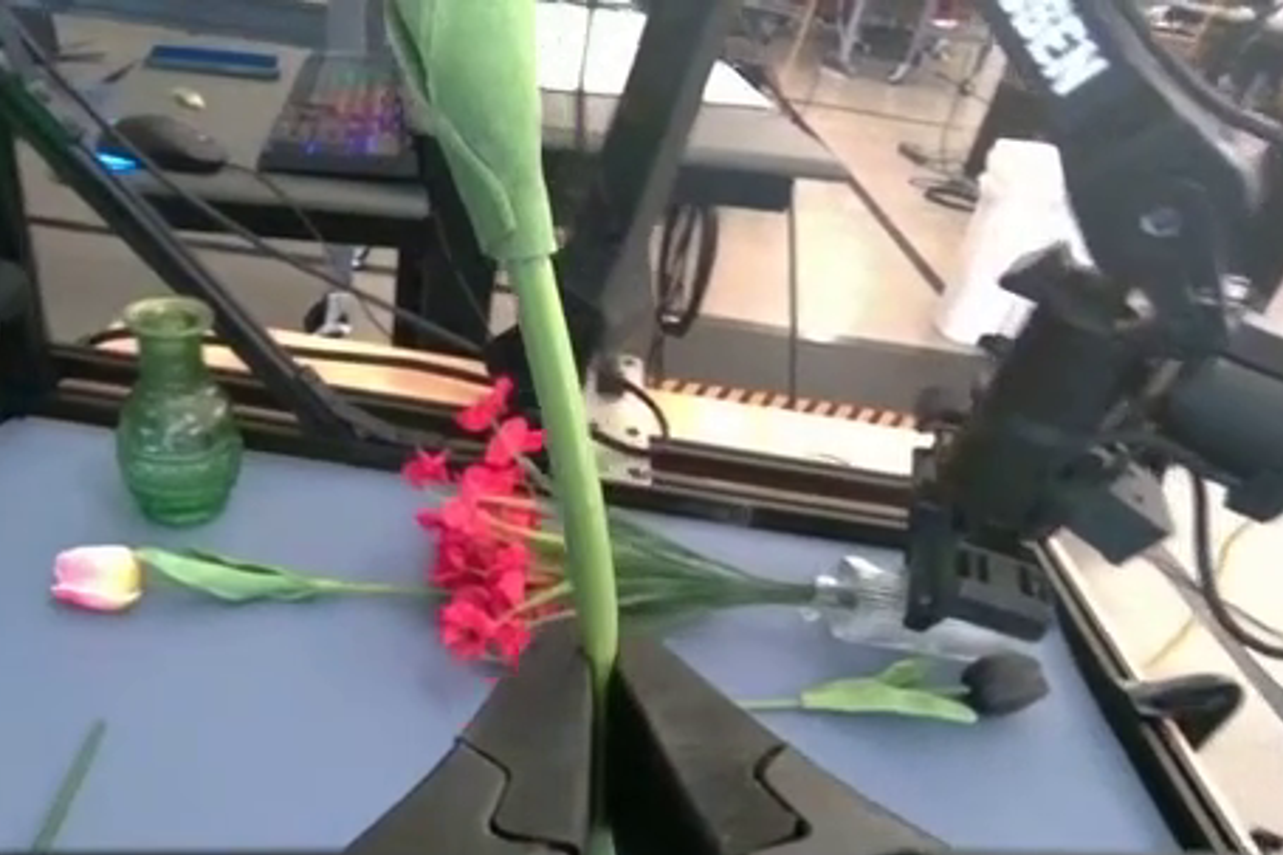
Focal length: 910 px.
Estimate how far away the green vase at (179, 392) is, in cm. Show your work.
Actual span ≈ 13.6 cm
Opposite edges: (179, 297), (179, 523)
Span in pixels = 523 - 297 = 226 px
Distance from the camera = focal length · actual span / span in pixels = 910 · 13.6 / 226 = 54.8 cm
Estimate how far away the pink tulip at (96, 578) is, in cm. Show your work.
Actual span ≈ 4.6 cm
Opposite edges: (54, 578), (142, 578)
Span in pixels = 142 - 54 = 88 px
Distance from the camera = focal length · actual span / span in pixels = 910 · 4.6 / 88 = 47.6 cm
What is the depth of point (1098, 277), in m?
0.414
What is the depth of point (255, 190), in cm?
86.3
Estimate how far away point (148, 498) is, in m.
0.549
